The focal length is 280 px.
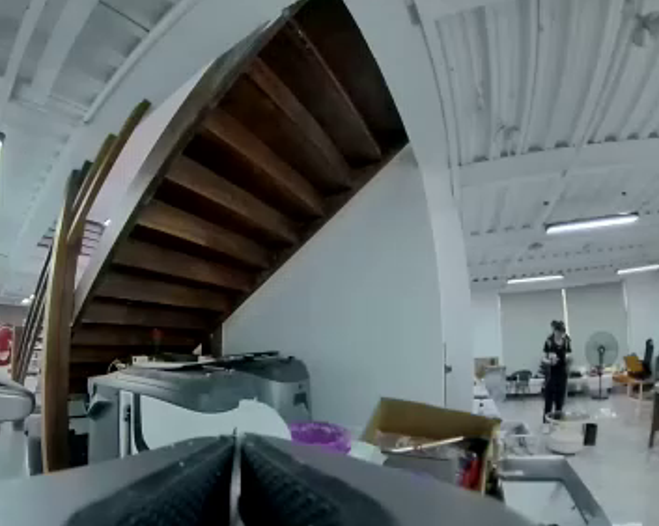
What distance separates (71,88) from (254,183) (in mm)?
1212

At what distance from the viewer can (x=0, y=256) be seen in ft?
7.50

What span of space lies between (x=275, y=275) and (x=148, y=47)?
1.70 metres

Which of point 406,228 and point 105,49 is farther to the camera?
point 406,228

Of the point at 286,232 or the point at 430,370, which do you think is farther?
the point at 286,232

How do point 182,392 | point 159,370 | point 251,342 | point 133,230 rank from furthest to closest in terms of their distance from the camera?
point 251,342
point 133,230
point 159,370
point 182,392

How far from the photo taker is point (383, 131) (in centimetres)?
195.4

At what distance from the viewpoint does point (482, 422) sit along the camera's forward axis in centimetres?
114.6

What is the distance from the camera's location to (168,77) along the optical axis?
104.0 centimetres

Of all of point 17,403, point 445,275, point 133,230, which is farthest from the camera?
point 445,275

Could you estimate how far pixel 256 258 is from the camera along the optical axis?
199.4cm

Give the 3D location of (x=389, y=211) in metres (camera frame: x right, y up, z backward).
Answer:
(0.413, 0.350, -2.013)

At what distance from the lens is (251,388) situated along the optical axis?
1081 millimetres

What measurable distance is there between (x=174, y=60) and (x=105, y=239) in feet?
3.08

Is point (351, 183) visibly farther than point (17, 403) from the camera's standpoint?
Yes

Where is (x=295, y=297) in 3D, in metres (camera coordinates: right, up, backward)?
(-0.244, -0.257, -2.101)

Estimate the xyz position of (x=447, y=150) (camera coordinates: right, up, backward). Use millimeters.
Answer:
(810, 751, -1912)

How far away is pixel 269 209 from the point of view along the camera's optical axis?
1802 millimetres

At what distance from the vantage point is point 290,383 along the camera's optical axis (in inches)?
59.59

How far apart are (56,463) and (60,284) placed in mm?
1168

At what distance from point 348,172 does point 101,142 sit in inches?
62.88

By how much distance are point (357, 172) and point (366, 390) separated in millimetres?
1490

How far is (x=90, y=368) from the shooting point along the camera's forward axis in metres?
1.44
